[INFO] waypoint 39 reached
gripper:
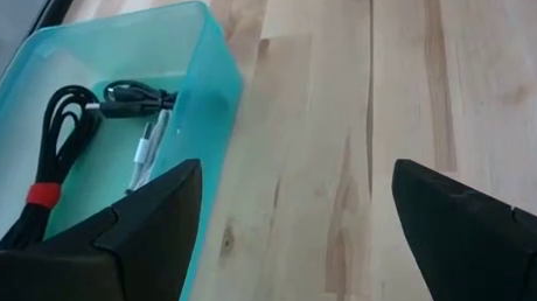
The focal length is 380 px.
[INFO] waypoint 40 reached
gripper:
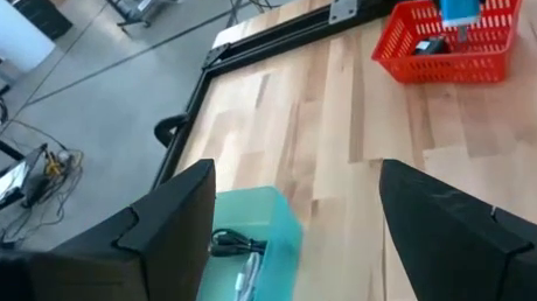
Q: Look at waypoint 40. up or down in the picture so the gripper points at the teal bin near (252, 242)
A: down
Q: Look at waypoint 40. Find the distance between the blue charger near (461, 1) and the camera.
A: about 36.9 cm
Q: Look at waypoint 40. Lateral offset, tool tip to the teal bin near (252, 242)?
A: 2.5 cm to the left
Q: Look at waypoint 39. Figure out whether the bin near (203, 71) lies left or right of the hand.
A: left
